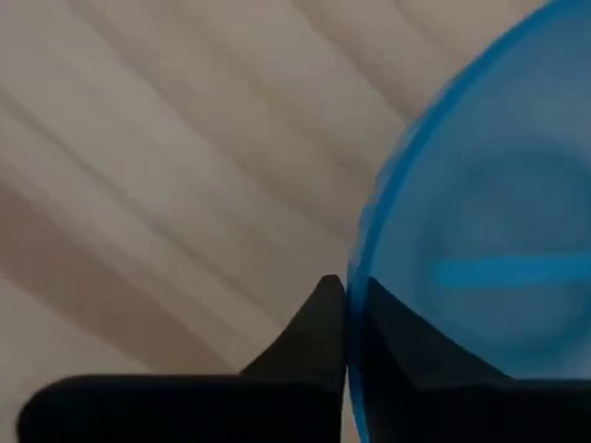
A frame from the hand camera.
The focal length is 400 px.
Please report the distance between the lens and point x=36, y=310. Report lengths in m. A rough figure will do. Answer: 0.15 m.
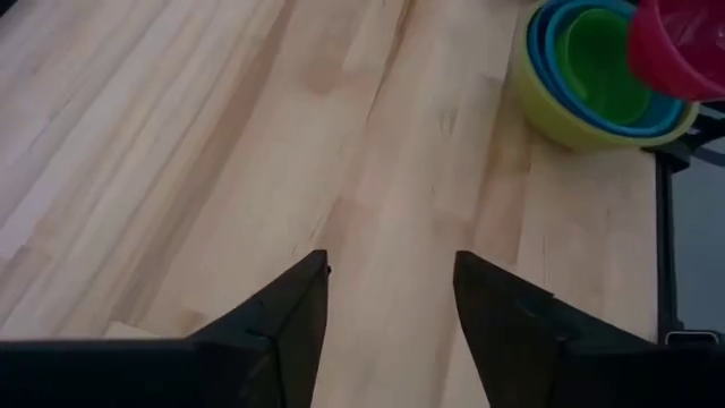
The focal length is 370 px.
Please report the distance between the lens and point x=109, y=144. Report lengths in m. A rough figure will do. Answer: 0.34 m.
